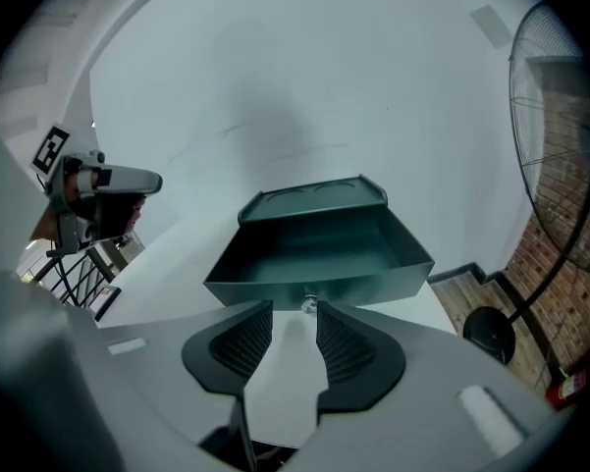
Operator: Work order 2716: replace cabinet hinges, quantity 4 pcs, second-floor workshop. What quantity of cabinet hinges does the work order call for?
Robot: 4 pcs
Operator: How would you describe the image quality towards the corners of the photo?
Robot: The corners are darkened and the view is curved, as with a wide-angle fisheye lens.
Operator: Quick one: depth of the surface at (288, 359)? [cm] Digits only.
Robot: 13.4
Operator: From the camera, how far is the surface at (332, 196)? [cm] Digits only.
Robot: 24.7
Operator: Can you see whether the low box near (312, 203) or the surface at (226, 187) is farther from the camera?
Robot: surface at (226, 187)
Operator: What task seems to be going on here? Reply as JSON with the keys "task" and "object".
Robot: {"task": "opening or closing a container with a gripper", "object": "dark green box"}
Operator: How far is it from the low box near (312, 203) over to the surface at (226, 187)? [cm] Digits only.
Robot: 45.4
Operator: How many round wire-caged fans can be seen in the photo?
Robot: One
